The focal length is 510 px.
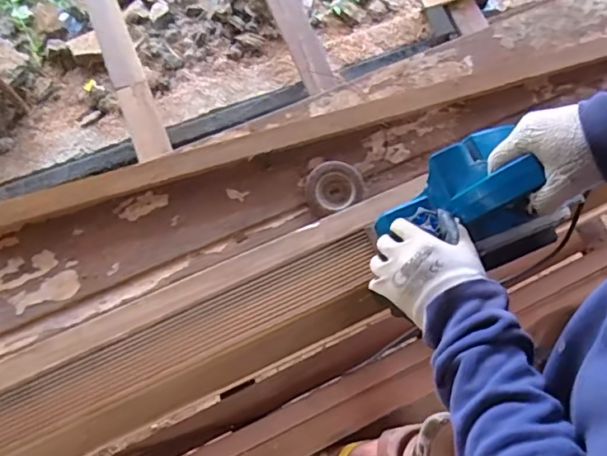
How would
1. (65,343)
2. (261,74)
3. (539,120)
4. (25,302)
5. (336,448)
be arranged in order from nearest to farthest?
(539,120)
(65,343)
(25,302)
(336,448)
(261,74)

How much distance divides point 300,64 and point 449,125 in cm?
86.6

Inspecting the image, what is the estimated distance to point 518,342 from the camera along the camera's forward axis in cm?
42.9

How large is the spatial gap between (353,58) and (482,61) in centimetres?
189.4

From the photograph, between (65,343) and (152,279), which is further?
(152,279)

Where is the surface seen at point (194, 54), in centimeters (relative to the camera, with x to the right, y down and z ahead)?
(-56.3, -89.8, 266.7)

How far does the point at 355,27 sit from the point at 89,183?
7.390 feet

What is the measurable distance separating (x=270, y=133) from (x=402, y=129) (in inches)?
7.94

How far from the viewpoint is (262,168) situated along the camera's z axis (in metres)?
0.78

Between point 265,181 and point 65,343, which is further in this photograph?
point 265,181

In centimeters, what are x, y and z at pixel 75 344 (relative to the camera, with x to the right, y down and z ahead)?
(-27.8, 14.1, 63.5)

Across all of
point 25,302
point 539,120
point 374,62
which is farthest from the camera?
point 374,62

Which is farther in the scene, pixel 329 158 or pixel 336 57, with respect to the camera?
pixel 336 57

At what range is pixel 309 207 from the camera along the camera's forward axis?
75.0cm

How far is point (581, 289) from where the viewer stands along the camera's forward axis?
1297 mm

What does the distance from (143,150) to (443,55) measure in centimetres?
93.0

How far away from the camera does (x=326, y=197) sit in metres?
0.75

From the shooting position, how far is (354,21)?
2695 mm

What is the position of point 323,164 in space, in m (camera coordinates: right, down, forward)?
(0.030, -0.093, 0.749)

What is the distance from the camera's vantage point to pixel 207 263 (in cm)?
73.0

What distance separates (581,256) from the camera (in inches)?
51.20

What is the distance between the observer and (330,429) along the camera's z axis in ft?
3.83

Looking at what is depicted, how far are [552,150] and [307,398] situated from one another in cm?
88.7
